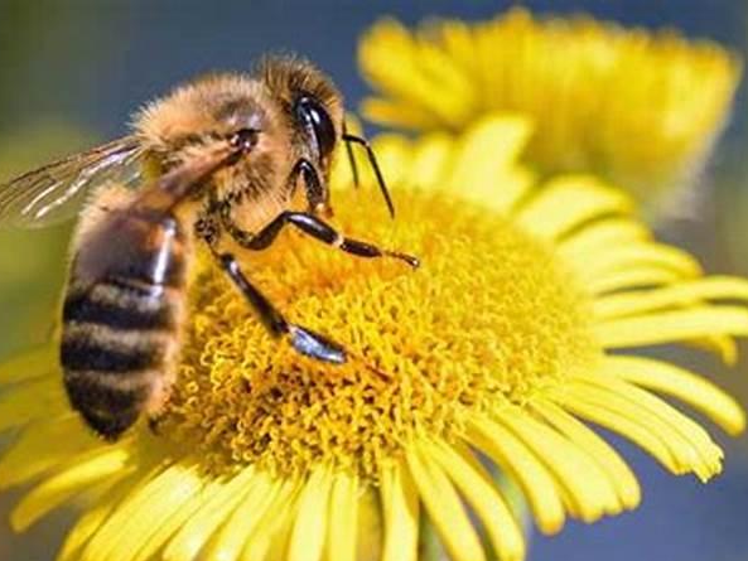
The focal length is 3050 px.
1. What is the depth value of the point at (x=356, y=483)?
8.5cm
2. How far into the scene is the honeybee, counting from the camera?
8.2cm
3. Estimate the real-world distance between the honeybee located at (x=173, y=208) and the point at (x=356, y=483).
0.9cm
4. depth from camera for the point at (x=651, y=429)
8.5cm
5. From this vantage point, how far off is the yellow flower located at (x=397, y=396)?
8.5cm
6. Camera-to-point at (x=672, y=83) range?
10.5cm
7. Range to the point at (x=109, y=516)?
8.6cm
